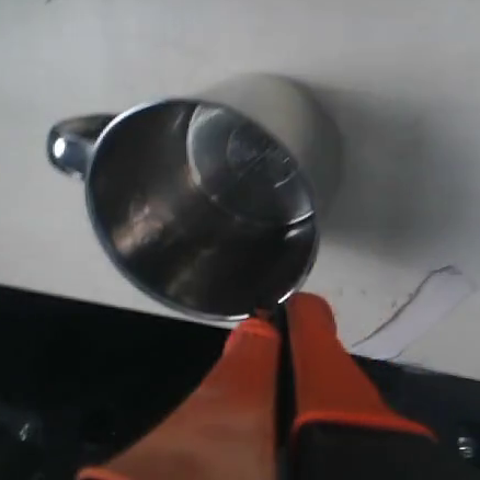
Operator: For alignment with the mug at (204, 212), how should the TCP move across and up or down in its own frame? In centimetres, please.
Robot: left 3.7 cm, down 2.3 cm
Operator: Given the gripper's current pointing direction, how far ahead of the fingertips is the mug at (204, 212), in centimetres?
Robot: 13.0 cm
